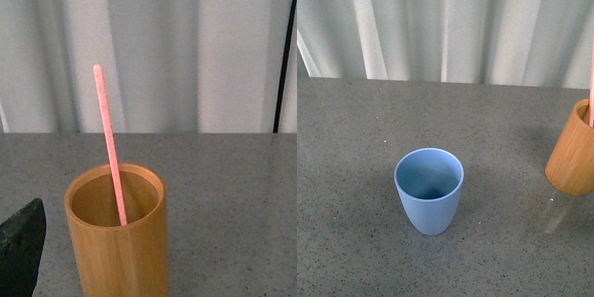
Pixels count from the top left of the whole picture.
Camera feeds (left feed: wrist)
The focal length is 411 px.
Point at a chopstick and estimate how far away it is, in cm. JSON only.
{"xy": [111, 145], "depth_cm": 35.5}
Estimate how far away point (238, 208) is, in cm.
49.9
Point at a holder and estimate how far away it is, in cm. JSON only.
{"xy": [119, 263], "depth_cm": 31.4}
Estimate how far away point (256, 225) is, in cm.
47.4
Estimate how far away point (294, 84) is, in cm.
61.7
